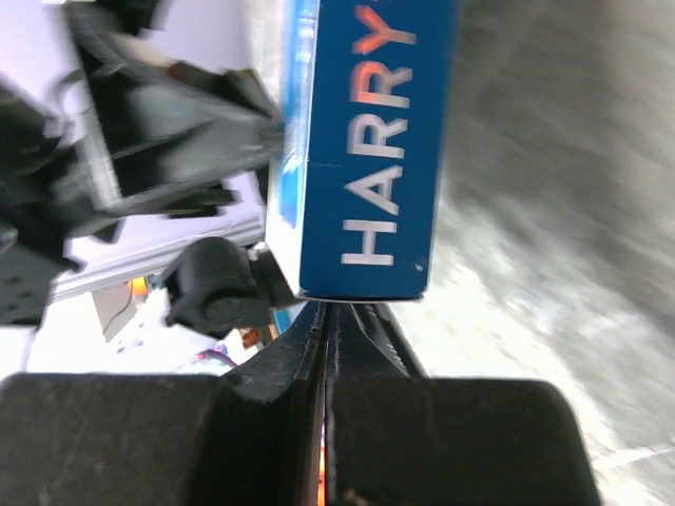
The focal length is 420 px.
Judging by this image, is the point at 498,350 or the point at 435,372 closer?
the point at 498,350

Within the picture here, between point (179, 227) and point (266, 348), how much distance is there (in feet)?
2.24

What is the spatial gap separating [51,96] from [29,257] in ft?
1.01

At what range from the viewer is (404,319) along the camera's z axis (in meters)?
0.30

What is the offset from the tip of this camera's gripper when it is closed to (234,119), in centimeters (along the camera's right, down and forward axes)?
(-4.2, -7.5, 2.8)

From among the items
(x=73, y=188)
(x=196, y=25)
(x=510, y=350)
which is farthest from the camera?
(x=196, y=25)

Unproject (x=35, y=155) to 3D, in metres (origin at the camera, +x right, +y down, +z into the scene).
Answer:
(-0.180, -0.055, 0.238)

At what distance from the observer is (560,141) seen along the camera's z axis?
140 millimetres

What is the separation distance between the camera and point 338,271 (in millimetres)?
104

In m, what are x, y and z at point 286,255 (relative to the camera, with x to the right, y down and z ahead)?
(-0.017, 0.001, 0.119)

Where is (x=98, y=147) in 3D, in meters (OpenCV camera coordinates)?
(-0.110, -0.046, 0.183)

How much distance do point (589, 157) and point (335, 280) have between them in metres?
0.09

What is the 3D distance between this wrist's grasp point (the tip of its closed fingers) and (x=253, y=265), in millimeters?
267

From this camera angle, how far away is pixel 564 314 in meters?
0.16

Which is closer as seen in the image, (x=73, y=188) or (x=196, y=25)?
(x=73, y=188)

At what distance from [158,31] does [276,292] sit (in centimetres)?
33.1

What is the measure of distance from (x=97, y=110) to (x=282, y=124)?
0.284 ft

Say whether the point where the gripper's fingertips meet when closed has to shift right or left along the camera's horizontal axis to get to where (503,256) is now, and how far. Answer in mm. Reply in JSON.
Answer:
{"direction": "right", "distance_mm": 76}

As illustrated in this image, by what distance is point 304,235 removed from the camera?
10.2 centimetres

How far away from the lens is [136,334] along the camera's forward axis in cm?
37.6

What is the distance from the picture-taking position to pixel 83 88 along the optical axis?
0.18 meters

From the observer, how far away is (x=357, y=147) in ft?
0.33

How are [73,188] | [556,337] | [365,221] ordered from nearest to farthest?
[365,221] → [556,337] → [73,188]

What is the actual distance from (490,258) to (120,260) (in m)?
0.70

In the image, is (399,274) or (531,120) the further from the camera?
(531,120)

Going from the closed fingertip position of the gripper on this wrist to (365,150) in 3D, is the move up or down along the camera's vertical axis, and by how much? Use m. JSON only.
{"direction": "up", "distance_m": 0.043}

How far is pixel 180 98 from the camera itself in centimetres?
18.3
